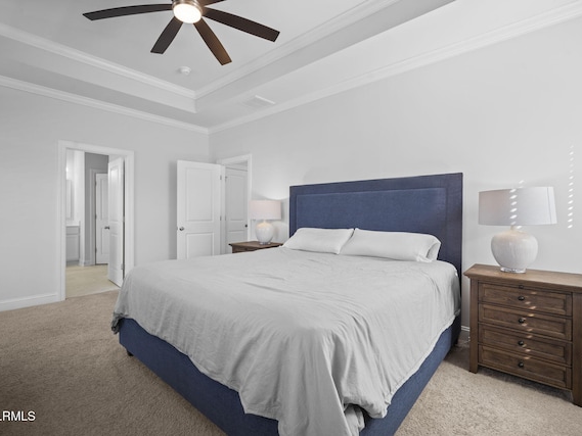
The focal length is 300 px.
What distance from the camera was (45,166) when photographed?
365 centimetres

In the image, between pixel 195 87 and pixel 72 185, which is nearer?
pixel 195 87

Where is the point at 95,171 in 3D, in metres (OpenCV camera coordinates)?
(-4.55, -1.10, 6.82)

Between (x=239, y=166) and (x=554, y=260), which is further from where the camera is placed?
(x=239, y=166)

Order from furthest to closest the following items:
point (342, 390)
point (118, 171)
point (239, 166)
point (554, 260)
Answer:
point (239, 166)
point (118, 171)
point (554, 260)
point (342, 390)

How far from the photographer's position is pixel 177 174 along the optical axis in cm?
465

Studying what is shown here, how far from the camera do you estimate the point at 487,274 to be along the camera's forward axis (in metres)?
2.18

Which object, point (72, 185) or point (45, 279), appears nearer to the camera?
point (45, 279)

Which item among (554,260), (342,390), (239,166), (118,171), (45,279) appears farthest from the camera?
(239,166)

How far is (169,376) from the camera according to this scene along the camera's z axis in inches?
72.0

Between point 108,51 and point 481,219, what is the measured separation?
3.96 meters

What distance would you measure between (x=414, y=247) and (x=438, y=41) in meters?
1.85

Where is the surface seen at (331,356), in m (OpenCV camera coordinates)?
(0.15, 0.51, 1.10)

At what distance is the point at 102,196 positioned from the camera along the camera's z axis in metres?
6.81

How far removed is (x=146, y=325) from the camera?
1.94m

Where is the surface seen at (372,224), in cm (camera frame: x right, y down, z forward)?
(88, 7, 326)

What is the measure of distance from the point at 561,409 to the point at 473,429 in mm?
653

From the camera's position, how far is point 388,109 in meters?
3.25

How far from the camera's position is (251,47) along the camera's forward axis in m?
3.17

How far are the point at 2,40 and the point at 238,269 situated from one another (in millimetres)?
3226

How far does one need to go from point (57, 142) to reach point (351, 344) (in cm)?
439

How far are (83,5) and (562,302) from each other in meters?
4.15

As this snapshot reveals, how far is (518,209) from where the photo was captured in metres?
2.11
